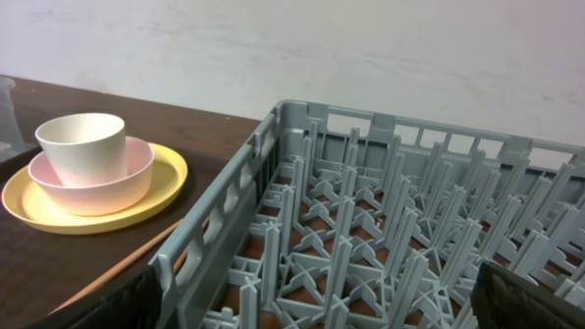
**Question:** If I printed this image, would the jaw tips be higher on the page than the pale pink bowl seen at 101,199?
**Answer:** No.

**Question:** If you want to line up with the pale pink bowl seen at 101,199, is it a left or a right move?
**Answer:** Left!

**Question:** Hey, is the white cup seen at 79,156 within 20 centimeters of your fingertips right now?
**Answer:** No.

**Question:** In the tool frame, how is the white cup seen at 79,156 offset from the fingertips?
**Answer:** 22.1 centimeters left / 3.7 centimeters down / 20.7 centimeters forward.

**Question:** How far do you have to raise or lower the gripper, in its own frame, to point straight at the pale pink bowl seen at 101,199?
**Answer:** 8.6 centimeters down.

